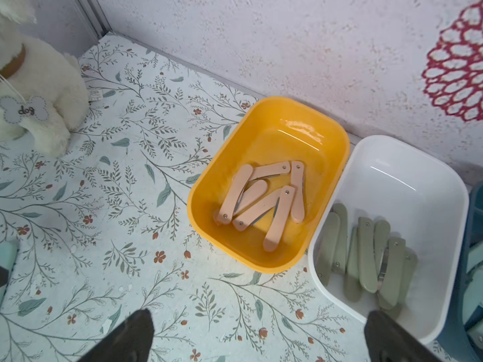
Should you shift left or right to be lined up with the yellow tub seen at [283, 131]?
Right
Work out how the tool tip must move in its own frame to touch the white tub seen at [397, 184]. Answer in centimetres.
Right: 23.2 cm / down: 6.6 cm / forward: 28.9 cm
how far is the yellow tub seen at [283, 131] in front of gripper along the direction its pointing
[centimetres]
About 35.7 cm
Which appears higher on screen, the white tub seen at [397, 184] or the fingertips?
The white tub seen at [397, 184]
